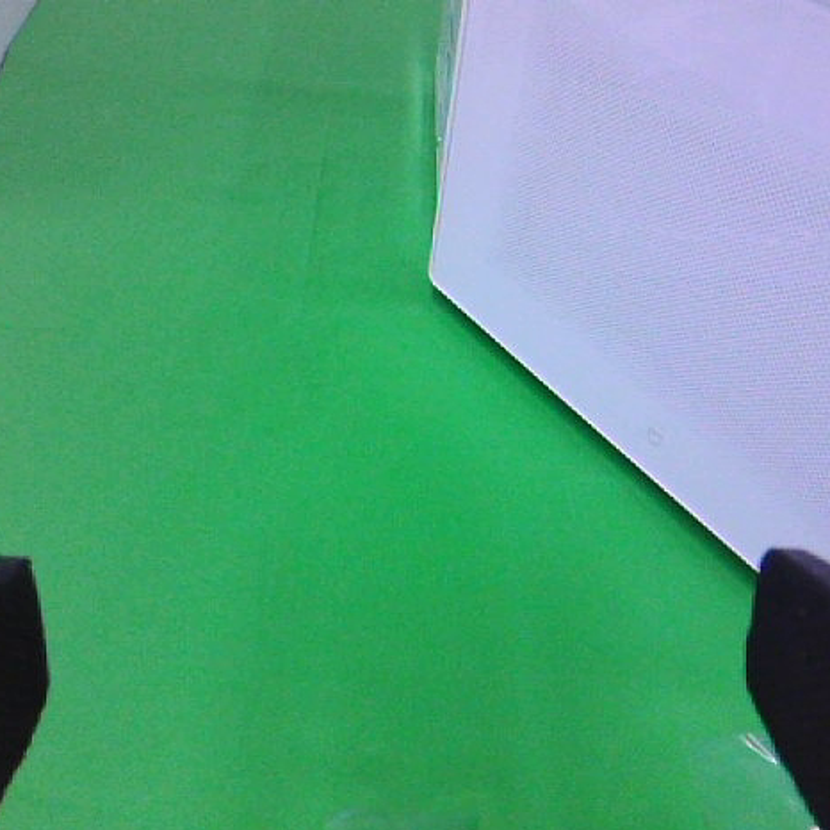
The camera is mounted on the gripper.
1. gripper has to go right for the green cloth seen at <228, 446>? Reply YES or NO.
NO
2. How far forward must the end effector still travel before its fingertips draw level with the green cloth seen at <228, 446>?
around 32.2 centimeters
